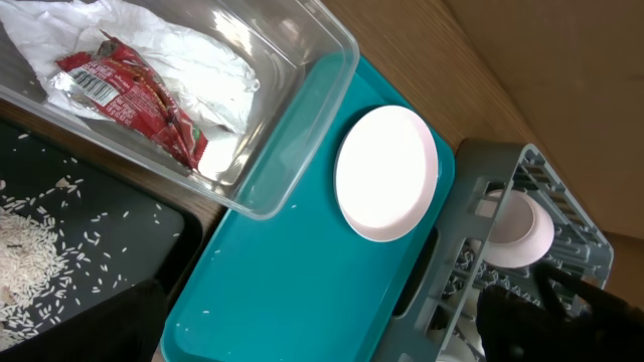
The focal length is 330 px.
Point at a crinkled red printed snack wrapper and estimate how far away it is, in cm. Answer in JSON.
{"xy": [108, 78], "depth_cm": 24.1}
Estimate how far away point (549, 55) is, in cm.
48.9
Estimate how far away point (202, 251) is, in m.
0.346
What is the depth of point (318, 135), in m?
0.285
